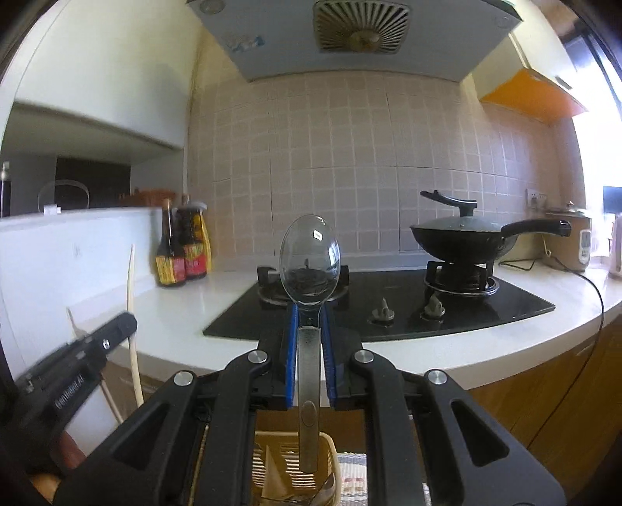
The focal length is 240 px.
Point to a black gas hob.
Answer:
(389, 308)

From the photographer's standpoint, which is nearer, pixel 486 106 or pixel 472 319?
pixel 472 319

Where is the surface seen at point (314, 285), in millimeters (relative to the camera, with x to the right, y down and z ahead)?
(2, 15, 117)

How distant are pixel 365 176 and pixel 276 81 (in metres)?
0.517

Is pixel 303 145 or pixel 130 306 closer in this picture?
pixel 130 306

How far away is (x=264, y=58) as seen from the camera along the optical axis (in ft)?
2.044

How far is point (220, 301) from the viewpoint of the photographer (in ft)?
1.767

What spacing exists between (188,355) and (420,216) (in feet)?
2.645

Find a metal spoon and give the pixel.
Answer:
(310, 257)

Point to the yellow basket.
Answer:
[288, 463]

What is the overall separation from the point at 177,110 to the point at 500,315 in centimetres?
117.8

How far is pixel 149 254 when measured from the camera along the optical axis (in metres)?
0.639

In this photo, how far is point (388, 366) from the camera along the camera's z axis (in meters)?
0.072

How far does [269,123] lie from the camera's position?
2.570 ft

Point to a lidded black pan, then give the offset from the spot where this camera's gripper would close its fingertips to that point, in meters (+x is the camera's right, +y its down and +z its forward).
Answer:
[463,236], offset (0.315, -0.074, 0.293)

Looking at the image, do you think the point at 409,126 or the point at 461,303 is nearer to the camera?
the point at 461,303

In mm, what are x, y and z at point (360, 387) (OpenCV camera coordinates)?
(16, 44, 69)

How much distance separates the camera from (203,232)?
0.799 meters

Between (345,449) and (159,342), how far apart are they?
356 millimetres

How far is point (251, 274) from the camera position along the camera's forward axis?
792 millimetres

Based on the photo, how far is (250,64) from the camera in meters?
0.643
